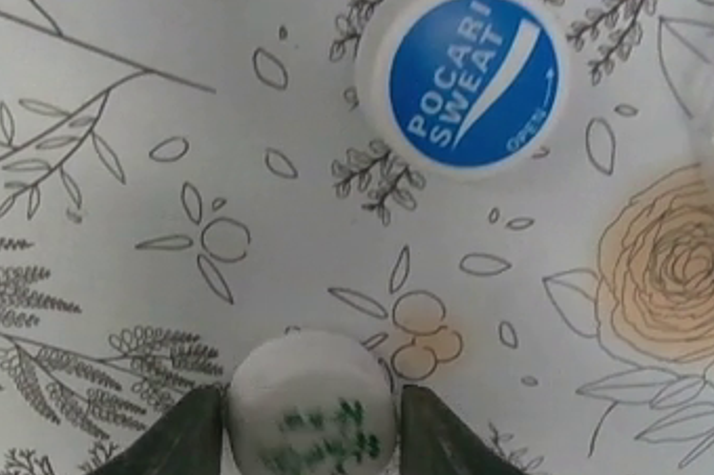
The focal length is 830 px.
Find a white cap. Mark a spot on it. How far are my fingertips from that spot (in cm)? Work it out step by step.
Where the fingertips would meet: pixel (310, 403), depth ≈ 14.9 cm
White cap: pixel (458, 66), depth ≈ 11.6 cm
Forward = object depth - fingertip depth = 11.6 - 14.9 = -3.3 cm
Right of the fingertips ≈ 2.1 cm
Down from the fingertips ≈ -5.2 cm
Total distance = √(forward² + right² + down²) = √((-3.3)² + 2.1² + (-5.2)²) = 6.5 cm
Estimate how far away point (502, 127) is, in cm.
12.0
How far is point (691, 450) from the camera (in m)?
0.164
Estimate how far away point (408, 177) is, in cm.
13.7
